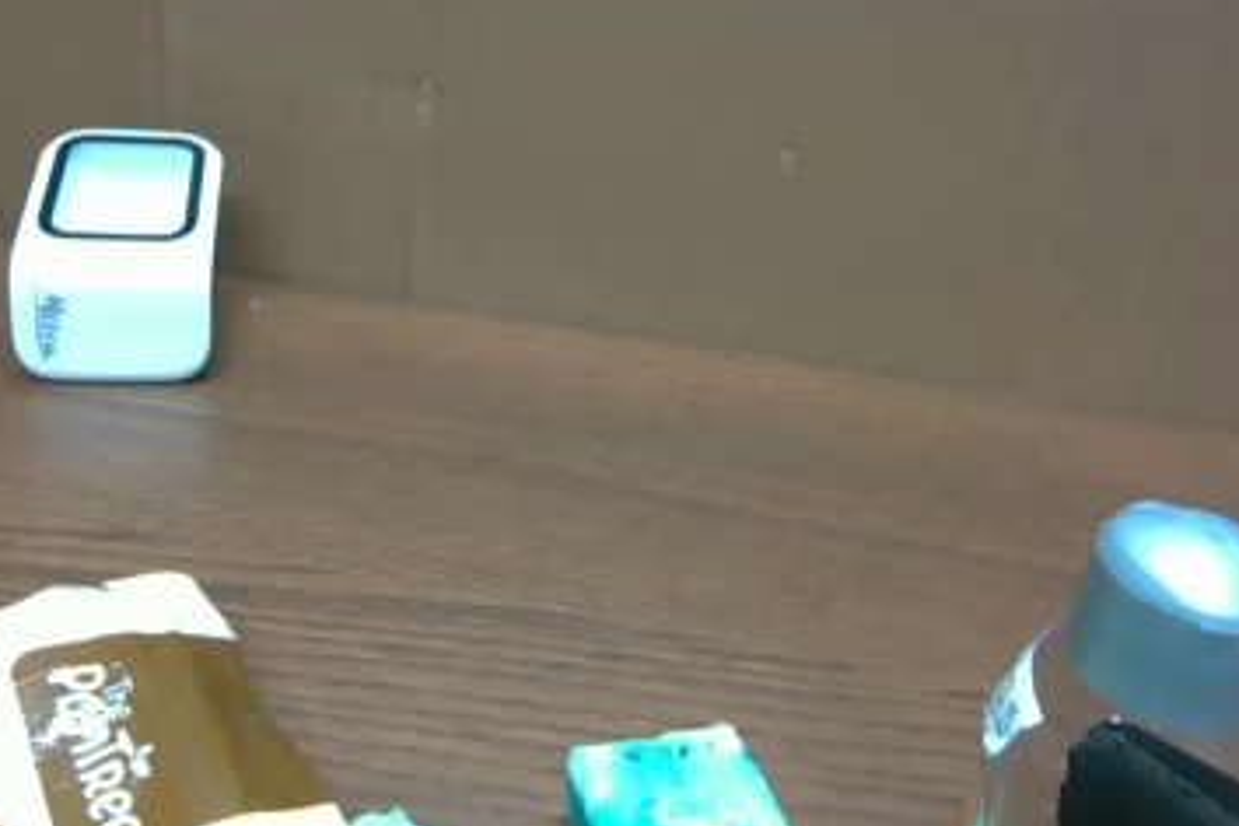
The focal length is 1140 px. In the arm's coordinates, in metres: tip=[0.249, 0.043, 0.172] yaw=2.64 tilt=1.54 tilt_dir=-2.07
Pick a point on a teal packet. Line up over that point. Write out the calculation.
Teal packet: at (673, 803)
Where the gripper would land: below the image
Offset right in the image ≈ 0.053 m
Offset up in the image ≈ 0.144 m
Image right, in the arm's axes = (cos(yaw), sin(yaw)) = (cos(2.64), sin(2.64)) = (-0.877, 0.481)
Image up, in the arm's axes = (-sin(yaw), cos(yaw)) = (-0.481, -0.877)
Move = offset right × image right + offset up × image up = 0.053 × (-0.877, 0.481) + 0.144 × (-0.481, -0.877) = (-0.116, -0.101) m
New position = tip + move = (0.249, 0.043) + (-0.116, -0.101) = (0.133, -0.058) m
Length of the move = √((-0.116)² + (-0.101)²) = 0.154 m
Already lined up (within 0.02 m)? 0.154 ≥ 0.02, so no
